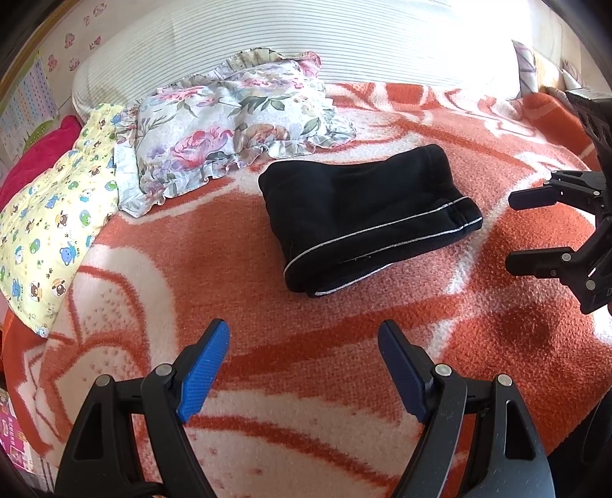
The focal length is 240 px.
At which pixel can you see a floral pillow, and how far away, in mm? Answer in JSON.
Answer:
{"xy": [237, 119], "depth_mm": 345}

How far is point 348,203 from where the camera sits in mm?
210

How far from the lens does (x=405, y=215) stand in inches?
7.11

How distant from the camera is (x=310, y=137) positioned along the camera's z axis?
375 millimetres

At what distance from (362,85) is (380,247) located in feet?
1.61

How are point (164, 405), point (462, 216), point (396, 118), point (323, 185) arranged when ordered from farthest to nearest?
point (396, 118) > point (323, 185) > point (462, 216) > point (164, 405)

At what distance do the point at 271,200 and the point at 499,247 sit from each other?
0.27 meters

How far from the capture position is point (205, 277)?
0.25 m

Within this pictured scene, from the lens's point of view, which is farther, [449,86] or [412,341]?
[449,86]

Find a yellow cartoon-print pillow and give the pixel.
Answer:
(57, 207)

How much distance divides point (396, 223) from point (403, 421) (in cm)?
16.0

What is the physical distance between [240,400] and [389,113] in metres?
0.58

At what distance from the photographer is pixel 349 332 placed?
0.626ft

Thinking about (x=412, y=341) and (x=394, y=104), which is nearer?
(x=412, y=341)

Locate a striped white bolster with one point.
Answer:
(306, 42)

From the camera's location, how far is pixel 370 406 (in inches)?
6.11

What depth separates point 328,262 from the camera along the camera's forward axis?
0.16 meters

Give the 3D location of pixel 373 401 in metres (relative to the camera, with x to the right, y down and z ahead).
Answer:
(0.056, 0.113, 0.157)

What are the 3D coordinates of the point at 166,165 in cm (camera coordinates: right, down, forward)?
(-23.5, -16.1, 33.6)

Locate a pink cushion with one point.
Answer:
(38, 153)

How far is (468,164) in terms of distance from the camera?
0.954 ft
